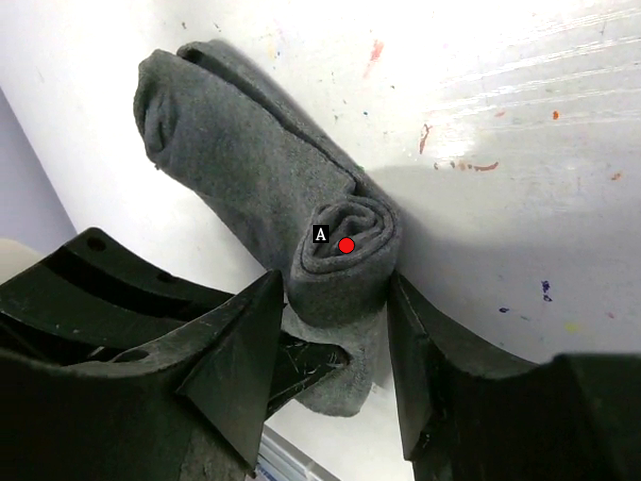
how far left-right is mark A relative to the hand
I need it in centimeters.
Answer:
Compared with the fingertips, mark A sits off to the side by 0.4 cm right.
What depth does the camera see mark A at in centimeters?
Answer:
Along the camera's viewing axis, mark A is 13.3 cm out.
